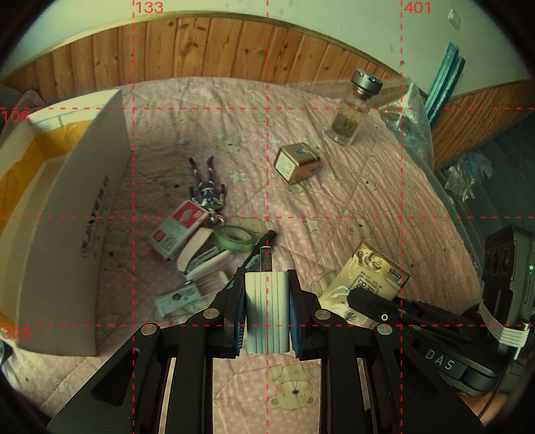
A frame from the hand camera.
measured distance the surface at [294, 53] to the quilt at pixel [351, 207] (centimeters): 52
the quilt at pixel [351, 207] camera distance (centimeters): 33
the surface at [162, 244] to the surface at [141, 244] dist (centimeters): 3
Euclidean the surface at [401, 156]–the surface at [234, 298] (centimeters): 65
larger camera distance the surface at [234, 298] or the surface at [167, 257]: surface at [167, 257]
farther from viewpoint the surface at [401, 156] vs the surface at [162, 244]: surface at [401, 156]
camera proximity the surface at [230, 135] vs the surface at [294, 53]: surface at [230, 135]
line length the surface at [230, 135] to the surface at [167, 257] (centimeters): 26
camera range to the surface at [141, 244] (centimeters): 21
